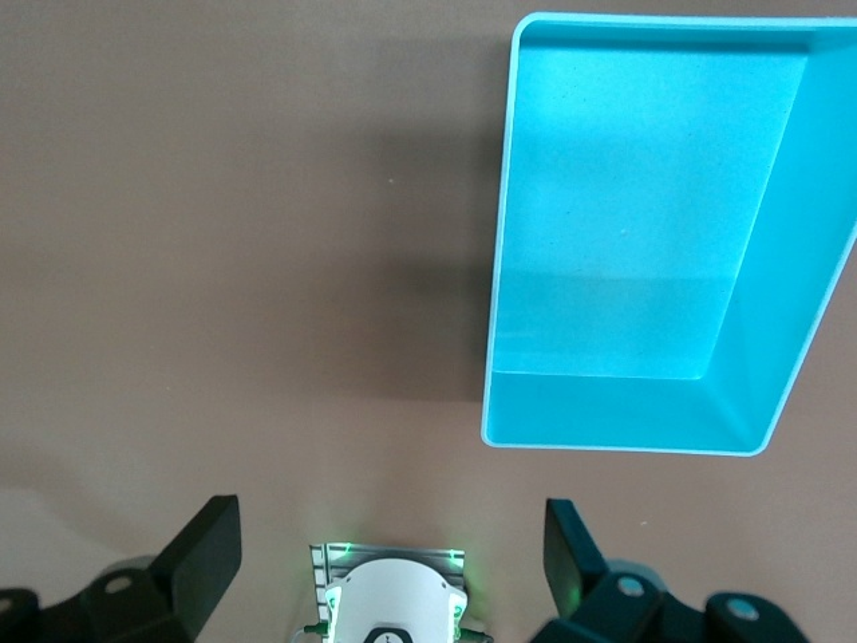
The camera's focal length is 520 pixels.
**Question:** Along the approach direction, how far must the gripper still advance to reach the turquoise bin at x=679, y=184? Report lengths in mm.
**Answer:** 284 mm.

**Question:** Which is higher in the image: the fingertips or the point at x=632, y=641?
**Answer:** The fingertips are higher in the image.

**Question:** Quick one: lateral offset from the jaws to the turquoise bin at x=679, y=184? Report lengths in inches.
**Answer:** 8.7 in to the right, more or less.

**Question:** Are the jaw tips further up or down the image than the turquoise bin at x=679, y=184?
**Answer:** In the image, the jaw tips appear further down.

